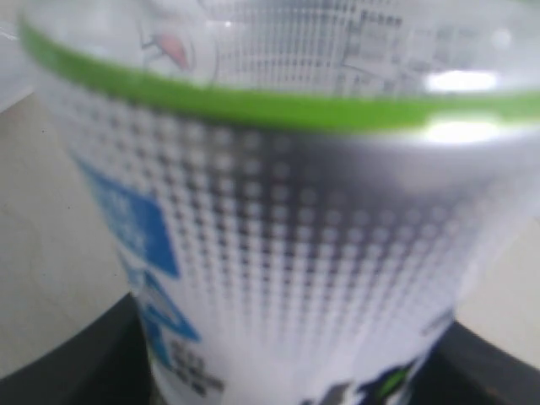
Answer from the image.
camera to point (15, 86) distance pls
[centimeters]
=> Around 24.9 cm.
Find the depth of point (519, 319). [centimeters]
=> Around 27.2 cm.
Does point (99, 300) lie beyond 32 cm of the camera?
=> No.
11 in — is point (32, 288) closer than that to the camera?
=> Yes.
